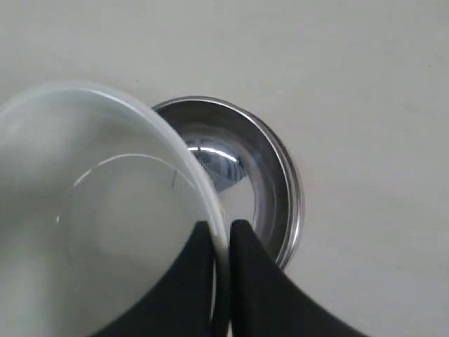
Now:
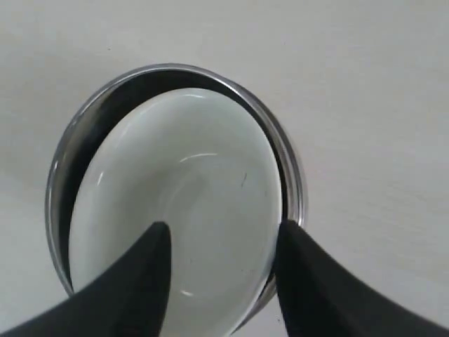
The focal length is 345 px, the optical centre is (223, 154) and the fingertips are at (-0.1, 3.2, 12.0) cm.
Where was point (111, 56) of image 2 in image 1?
[140, 86]
